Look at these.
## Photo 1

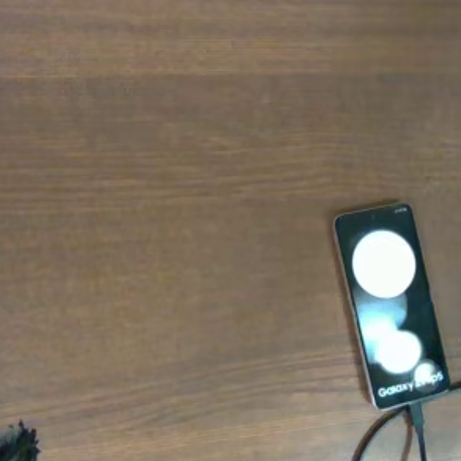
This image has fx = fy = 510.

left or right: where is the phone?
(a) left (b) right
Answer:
(b)
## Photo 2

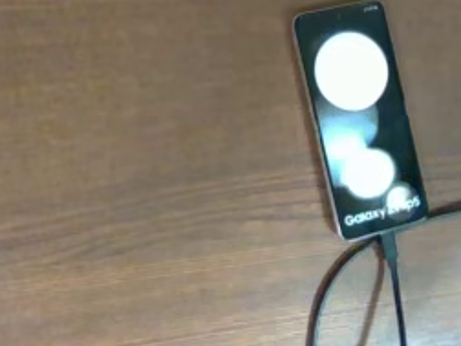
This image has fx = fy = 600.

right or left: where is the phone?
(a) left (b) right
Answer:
(b)
